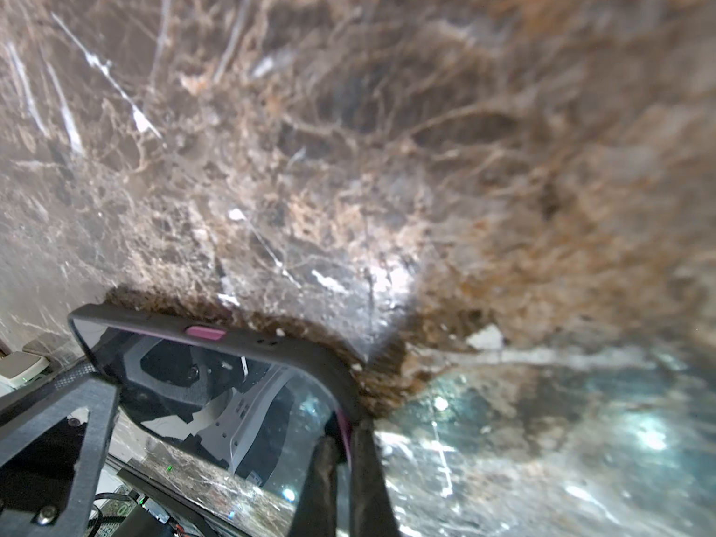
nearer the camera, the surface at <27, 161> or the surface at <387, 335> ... The surface at <387, 335>.
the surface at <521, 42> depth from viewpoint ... 1.6 inches.
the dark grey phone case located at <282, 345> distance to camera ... 3.6 inches.
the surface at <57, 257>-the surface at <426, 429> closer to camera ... The surface at <426, 429>.
